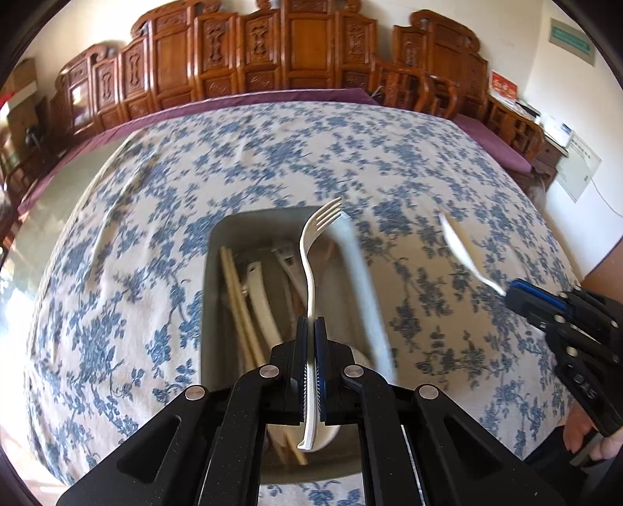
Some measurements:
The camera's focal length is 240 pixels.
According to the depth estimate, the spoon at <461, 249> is 154 mm from the camera.
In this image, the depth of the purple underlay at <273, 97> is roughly 871 mm.
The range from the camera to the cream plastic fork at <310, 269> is 157 mm.
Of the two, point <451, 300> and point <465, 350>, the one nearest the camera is point <465, 350>.
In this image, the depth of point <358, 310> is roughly 216 mm.
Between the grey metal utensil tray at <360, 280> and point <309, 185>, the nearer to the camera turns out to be the grey metal utensil tray at <360, 280>.
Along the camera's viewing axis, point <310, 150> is 374 mm out.
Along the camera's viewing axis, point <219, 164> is 344 mm out.
